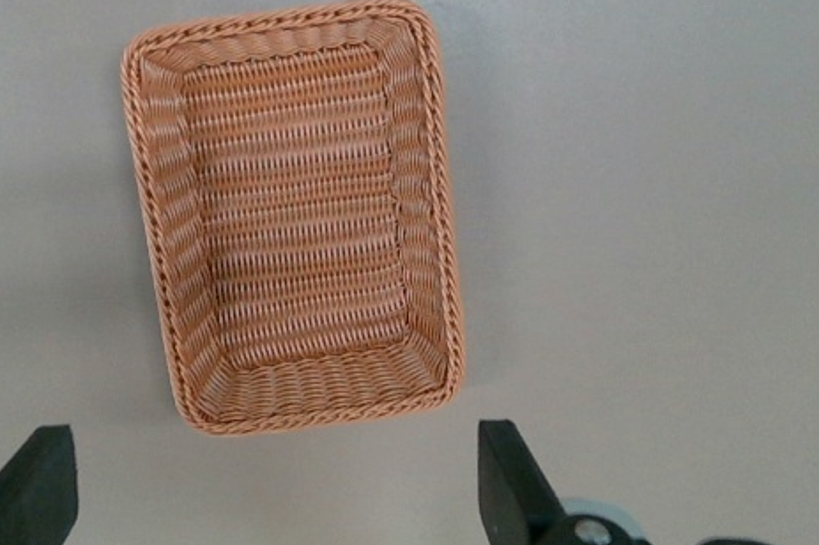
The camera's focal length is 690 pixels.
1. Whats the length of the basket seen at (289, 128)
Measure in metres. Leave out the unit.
0.341
